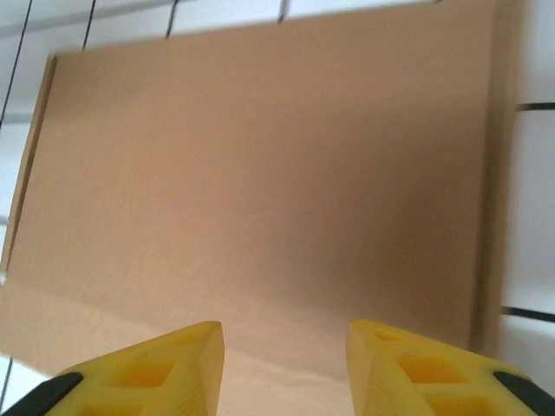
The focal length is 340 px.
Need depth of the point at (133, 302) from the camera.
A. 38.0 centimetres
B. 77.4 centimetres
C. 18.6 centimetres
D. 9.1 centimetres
C.
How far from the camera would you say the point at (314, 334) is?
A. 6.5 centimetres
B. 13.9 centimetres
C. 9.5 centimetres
B.
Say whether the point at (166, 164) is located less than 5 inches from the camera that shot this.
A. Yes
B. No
B.
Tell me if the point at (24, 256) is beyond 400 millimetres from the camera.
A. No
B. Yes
A.
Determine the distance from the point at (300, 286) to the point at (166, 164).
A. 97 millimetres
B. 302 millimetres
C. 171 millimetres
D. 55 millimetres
A.
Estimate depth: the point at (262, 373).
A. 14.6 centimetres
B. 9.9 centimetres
A.
